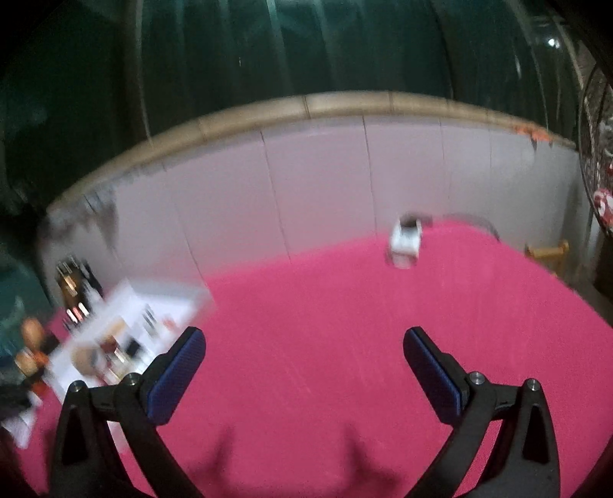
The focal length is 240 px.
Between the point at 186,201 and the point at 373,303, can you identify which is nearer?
the point at 373,303

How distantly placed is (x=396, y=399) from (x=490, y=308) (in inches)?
7.44

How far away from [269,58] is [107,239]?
1.967 ft

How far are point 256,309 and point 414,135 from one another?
1.499ft

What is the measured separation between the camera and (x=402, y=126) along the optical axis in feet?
1.300

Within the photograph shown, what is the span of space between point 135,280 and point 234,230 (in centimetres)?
24.9

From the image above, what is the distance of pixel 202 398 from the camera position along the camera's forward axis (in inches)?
8.74

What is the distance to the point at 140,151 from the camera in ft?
1.183

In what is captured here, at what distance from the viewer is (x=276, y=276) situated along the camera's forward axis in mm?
428

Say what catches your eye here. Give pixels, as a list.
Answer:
- tray (77, 368)

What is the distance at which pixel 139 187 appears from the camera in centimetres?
36.5

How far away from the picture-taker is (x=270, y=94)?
49.4 cm

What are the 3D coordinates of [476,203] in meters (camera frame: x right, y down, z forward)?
(0.460, -0.148, 0.500)

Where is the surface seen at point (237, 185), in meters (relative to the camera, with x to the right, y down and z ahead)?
(-0.123, -0.133, 0.404)

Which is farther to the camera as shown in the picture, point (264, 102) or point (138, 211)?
point (264, 102)

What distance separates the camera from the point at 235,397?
22.3 cm

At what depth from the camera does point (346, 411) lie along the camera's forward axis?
0.191 meters

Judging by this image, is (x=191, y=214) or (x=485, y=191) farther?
(x=485, y=191)
